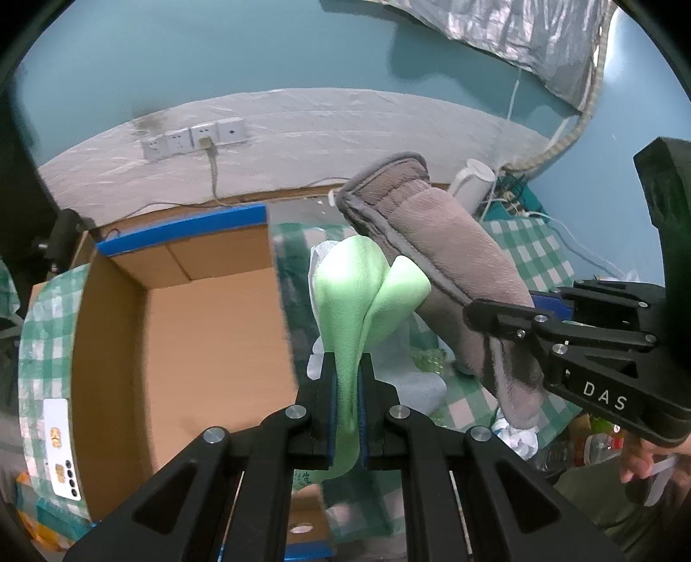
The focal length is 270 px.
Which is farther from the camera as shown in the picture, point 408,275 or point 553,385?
point 408,275

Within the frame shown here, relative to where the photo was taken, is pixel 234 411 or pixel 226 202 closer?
pixel 234 411

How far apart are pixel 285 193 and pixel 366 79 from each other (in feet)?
1.599

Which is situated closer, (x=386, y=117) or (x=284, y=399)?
(x=284, y=399)

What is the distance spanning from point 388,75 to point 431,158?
39.5 cm

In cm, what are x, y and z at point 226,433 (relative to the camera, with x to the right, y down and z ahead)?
(-3.5, 4.2, 6.5)

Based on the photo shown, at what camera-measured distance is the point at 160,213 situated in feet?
2.553

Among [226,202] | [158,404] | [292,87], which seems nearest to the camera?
[158,404]

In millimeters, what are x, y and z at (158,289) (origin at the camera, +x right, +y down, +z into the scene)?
(-255, -3, 301)

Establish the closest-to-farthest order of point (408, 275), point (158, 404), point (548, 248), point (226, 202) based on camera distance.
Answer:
point (408, 275), point (158, 404), point (548, 248), point (226, 202)

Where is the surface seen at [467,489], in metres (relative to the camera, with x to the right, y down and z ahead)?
(0.035, 0.056, 0.053)

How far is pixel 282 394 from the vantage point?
264 millimetres

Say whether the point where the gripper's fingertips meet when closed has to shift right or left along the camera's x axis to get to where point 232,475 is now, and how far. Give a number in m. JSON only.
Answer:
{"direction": "left", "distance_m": 0.033}

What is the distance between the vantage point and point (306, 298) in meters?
0.313

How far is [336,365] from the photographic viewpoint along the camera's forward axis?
0.358 feet

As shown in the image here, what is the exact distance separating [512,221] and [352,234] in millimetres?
359

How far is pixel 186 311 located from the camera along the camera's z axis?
29.5 cm

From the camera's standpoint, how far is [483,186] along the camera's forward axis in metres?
0.780

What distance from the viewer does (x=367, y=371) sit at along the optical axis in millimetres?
103

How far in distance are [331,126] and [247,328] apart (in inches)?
26.80

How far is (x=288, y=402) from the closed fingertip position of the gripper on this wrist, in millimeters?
166

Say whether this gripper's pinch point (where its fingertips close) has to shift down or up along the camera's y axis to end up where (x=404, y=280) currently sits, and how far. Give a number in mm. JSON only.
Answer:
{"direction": "up", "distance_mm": 41}

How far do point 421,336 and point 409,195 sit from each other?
22.1cm

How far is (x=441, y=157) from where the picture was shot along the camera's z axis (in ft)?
2.879

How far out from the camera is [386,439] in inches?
2.72

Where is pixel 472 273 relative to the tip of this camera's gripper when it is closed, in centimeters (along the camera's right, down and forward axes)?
(7.3, -4.5, 0.7)

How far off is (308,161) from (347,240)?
0.788m
